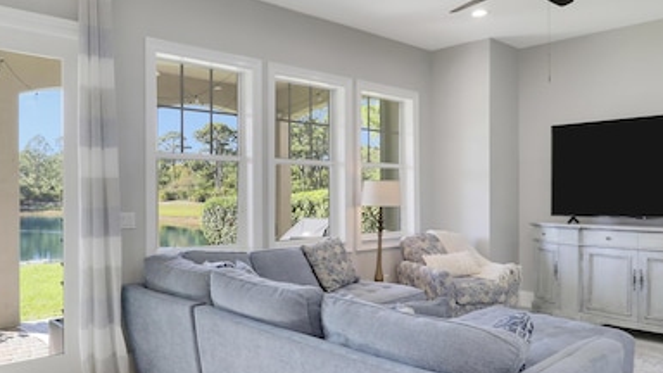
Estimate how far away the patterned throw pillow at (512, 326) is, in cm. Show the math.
Opposite edges: (497, 320), (531, 337)
Real span: about 16.4 cm
Span in the image = sqrt((531 - 497)^2 + (337 - 320)^2) = 38 px
Focal length: about 520 px
Distance = focal length * real span / span in the image = 520 * 16.4 / 38 = 224.4 cm
